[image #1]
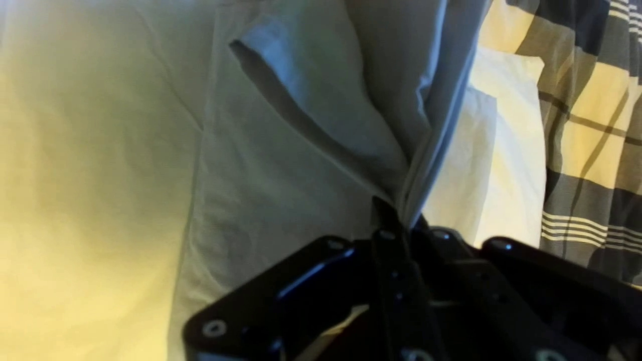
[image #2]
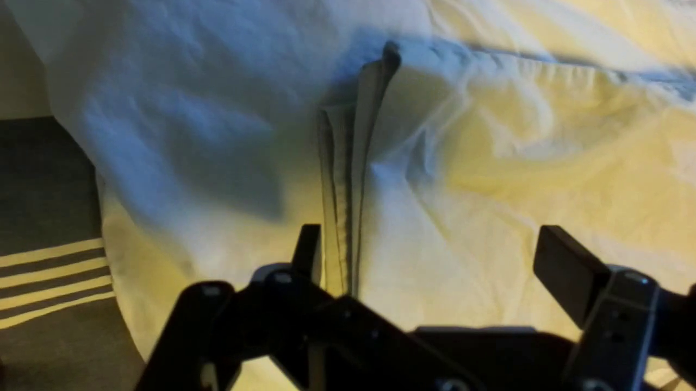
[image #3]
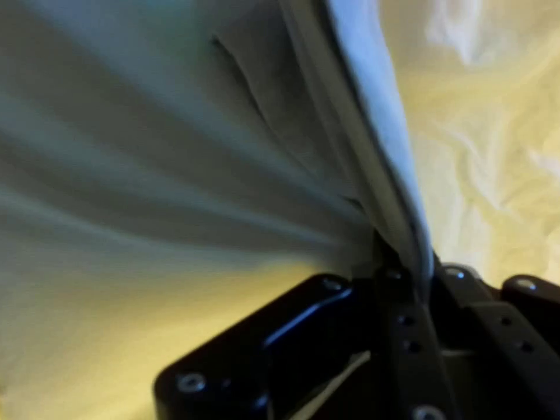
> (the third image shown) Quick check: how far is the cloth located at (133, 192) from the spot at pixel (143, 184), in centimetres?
0.4 centimetres
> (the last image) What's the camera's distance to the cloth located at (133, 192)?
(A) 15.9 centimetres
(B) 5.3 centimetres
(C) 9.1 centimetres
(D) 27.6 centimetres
A
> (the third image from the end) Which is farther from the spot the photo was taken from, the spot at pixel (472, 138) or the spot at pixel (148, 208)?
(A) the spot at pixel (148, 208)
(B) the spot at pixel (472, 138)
B
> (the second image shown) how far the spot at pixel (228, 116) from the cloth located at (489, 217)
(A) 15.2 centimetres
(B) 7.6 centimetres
A
